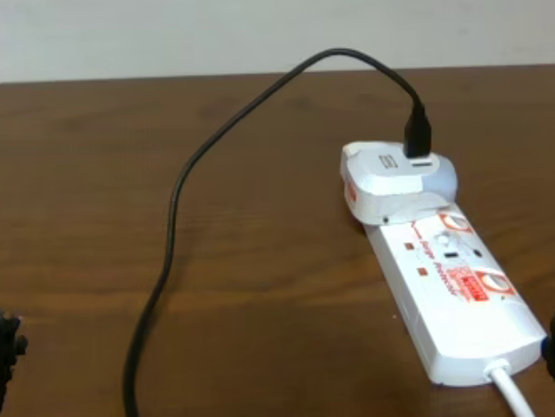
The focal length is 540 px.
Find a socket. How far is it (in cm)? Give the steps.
Position in the image: (445, 278)
Edges: (403, 316), (504, 272)
Apparent size = √((504 − 403)² + (316 − 272)²) = 110 px
Actual size ≈ 6.5 cm
Distance = focal length × actual size ÷ apparent size = 540 × 6.5 ÷ 110 = 31.9 cm
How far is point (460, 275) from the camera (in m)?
0.309
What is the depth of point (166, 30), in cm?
59.5
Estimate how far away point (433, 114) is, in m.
0.543
